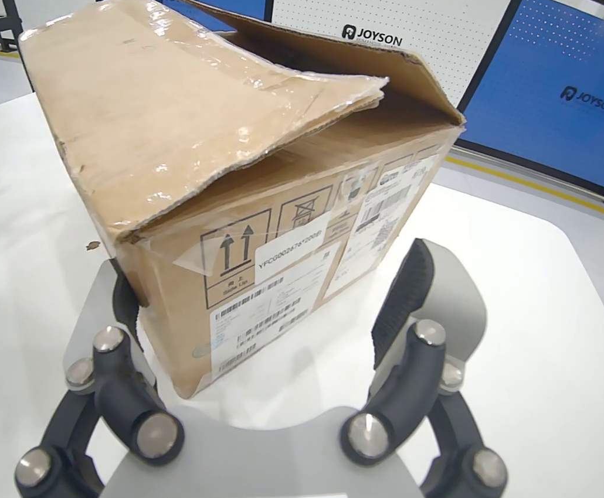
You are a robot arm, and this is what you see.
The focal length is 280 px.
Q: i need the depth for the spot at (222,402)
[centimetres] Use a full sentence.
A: Measured from the camera, the spot at (222,402) is 21.4 cm away.
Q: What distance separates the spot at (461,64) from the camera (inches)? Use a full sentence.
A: Looking through the camera, the spot at (461,64) is about 77.1 in away.
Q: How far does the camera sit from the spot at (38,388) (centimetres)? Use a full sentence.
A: From the viewpoint of this photo, the spot at (38,388) is 19.0 cm away.
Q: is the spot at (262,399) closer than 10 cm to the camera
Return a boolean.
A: false
